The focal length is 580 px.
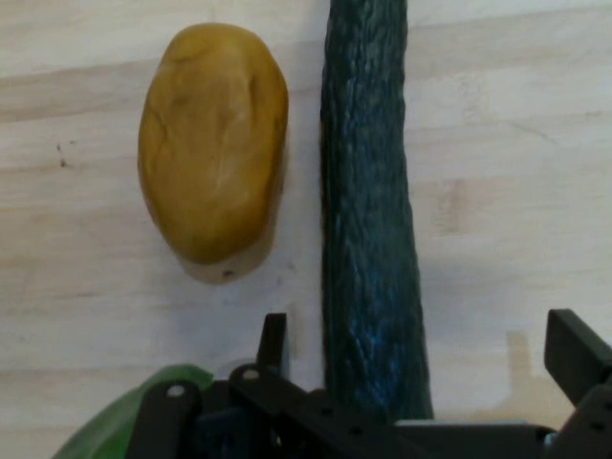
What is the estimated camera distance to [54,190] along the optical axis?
0.897 ft

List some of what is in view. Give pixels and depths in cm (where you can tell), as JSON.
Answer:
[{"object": "pepper", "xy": [115, 421]}, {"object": "yellow-brown potato", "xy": [212, 143], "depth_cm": 20.4}, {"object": "cucumber", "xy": [369, 220], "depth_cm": 21.0}]

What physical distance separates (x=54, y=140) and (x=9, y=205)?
3.7 centimetres

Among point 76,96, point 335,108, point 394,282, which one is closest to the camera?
point 394,282

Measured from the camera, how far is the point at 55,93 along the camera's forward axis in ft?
0.93

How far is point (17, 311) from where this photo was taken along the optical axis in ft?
0.87

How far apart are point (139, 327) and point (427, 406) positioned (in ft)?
0.42

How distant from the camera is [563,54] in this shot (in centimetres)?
24.6

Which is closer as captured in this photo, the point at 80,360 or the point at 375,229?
the point at 375,229

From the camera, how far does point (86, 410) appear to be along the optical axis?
0.25m

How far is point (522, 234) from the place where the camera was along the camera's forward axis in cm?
23.5

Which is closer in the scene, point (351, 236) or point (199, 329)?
point (351, 236)

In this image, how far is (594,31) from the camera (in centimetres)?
24.6

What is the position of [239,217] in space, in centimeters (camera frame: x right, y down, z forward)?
(-2.4, -0.4, 20.7)

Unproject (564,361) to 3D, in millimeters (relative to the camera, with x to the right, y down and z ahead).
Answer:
(69, 36, 157)

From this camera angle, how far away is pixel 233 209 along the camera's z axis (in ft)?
0.67

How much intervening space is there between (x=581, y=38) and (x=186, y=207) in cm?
17.9

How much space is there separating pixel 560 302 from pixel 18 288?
0.766 feet
